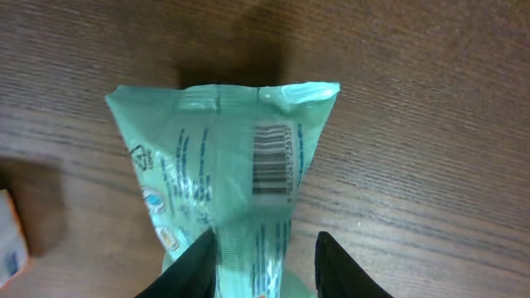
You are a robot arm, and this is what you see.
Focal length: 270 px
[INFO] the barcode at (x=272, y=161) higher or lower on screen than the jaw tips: higher
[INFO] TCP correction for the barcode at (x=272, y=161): 0 cm to the right; 3 cm up
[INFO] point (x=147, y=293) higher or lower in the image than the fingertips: lower
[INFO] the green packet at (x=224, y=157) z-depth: 9 cm
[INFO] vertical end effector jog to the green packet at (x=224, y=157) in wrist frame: 3 cm up
